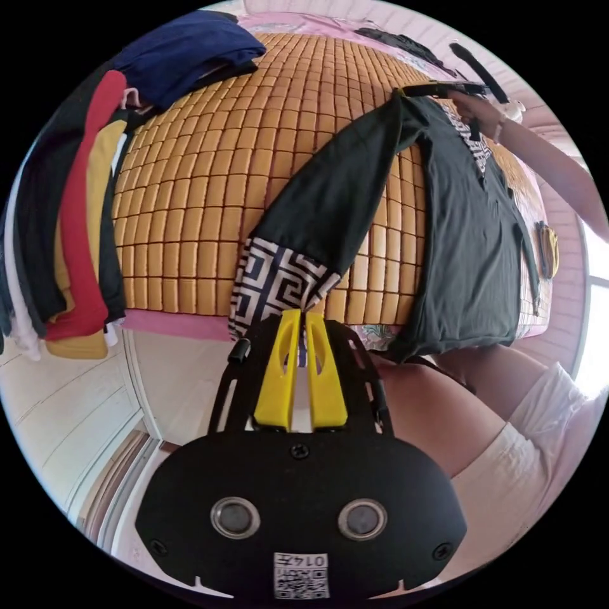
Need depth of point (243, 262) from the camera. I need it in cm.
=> Roughly 18.5 cm
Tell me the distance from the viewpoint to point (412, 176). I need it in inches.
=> Roughly 7.9 in
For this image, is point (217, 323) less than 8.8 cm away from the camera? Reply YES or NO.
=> NO
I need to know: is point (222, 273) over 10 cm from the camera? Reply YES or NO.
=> YES
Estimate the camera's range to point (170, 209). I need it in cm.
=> Roughly 16.4 cm
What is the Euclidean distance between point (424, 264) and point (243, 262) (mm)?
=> Roughly 244 mm
